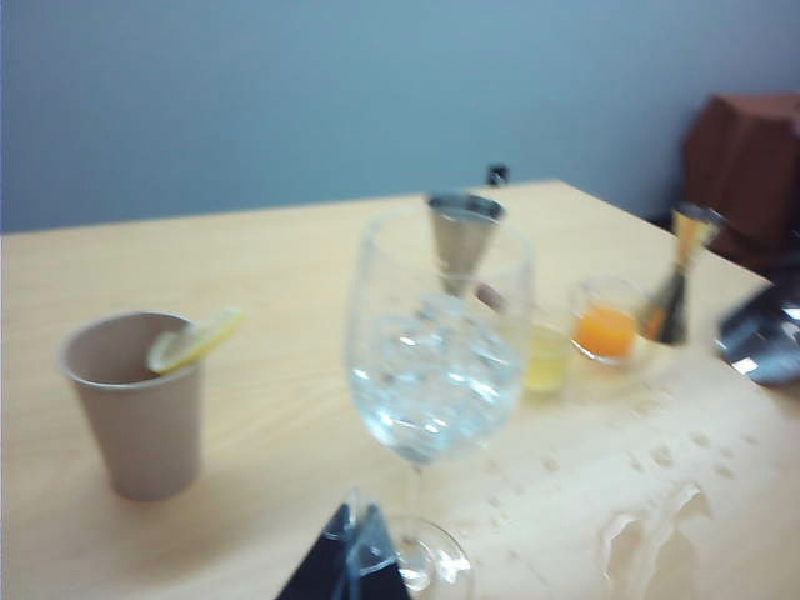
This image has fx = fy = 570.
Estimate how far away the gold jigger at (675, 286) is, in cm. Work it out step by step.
True size ~ 13.3 cm
Opposite edges: (657, 341), (702, 206)
Apparent size = sqrt((702 - 657)**2 + (341 - 206)**2) = 142 px
Depth = focal length * true size / apparent size = 570 * 13.3 / 142 = 53.4 cm
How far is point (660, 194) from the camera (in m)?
2.98
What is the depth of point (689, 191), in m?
2.94
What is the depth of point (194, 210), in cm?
178.7
